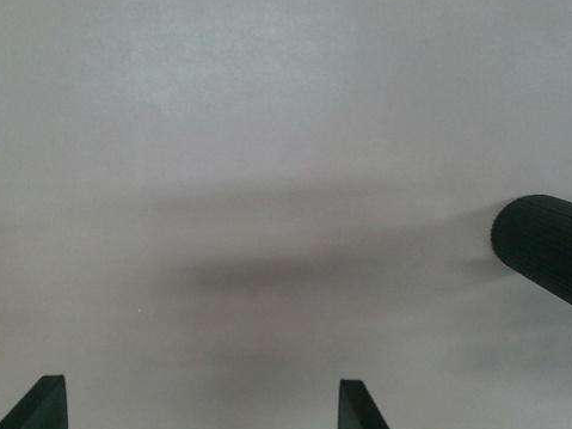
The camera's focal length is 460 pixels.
Q: How far up or down in the gripper frame must the TCP shift to be aligned with the dark ribbed cylinder in centimetres?
A: up by 0.7 cm
Q: Sideways move to line up with the dark ribbed cylinder, please. Give it in centimetres.
A: right by 32.0 cm
Q: What's the distance from my viewpoint to the dark ribbed cylinder in centimetres?
A: 43.5 cm
